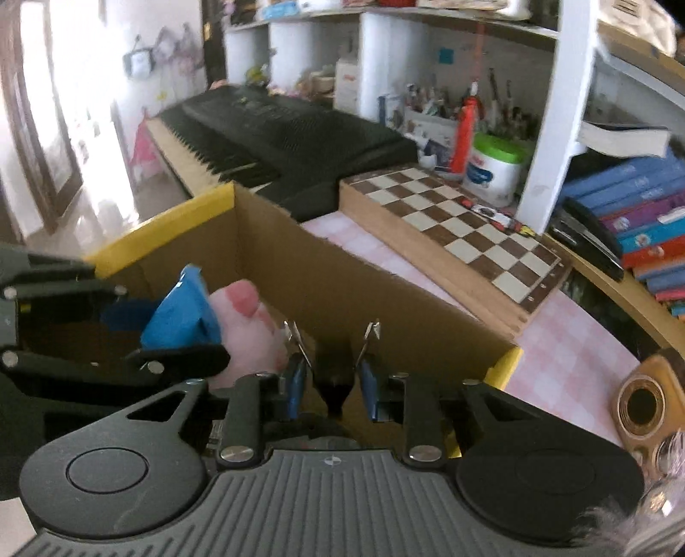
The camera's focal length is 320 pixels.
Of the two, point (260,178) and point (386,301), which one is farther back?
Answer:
point (260,178)
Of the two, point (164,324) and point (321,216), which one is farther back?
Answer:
point (321,216)
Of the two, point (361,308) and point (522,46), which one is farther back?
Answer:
point (522,46)
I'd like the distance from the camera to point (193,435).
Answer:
2.7 in
